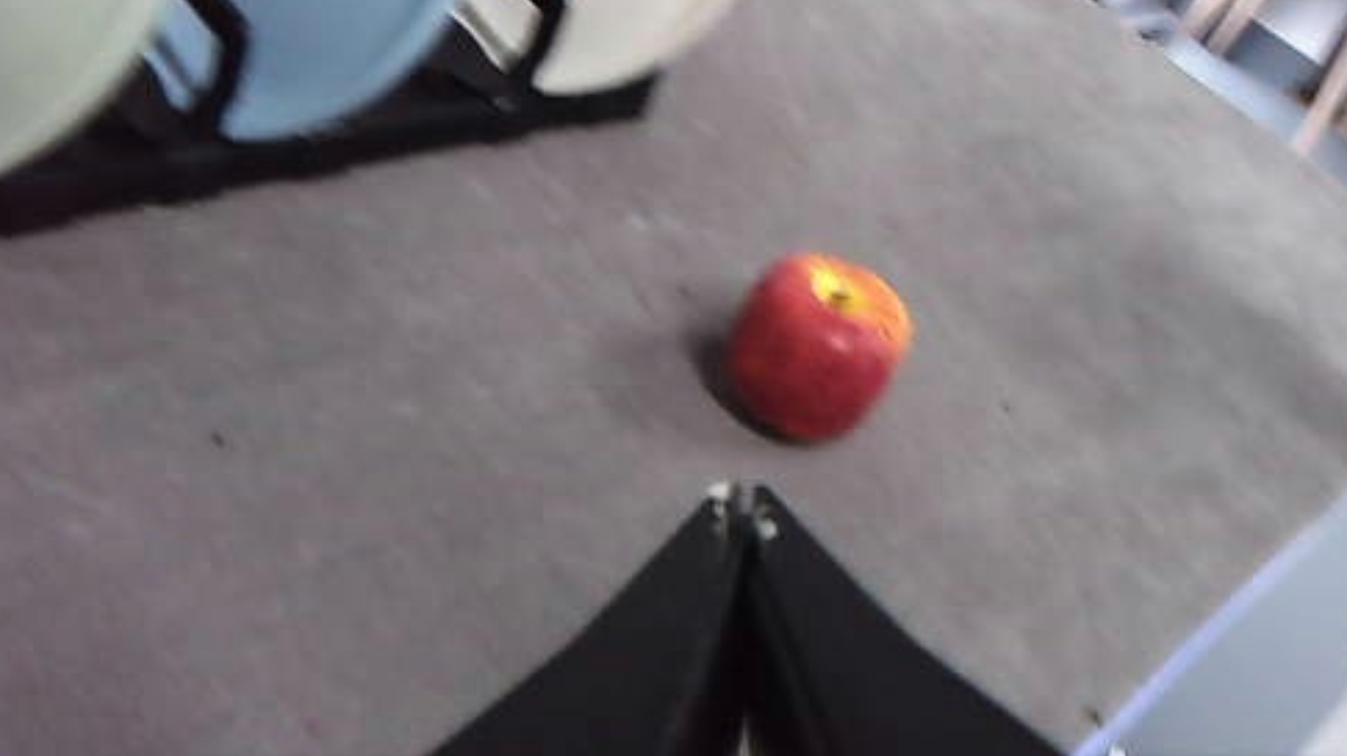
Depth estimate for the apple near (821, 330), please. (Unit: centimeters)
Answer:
about 49.1 centimeters
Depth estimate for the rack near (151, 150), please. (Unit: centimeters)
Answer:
about 48.3 centimeters
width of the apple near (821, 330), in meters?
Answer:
about 0.066 meters
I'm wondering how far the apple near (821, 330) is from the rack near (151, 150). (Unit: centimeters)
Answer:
about 26.6 centimeters
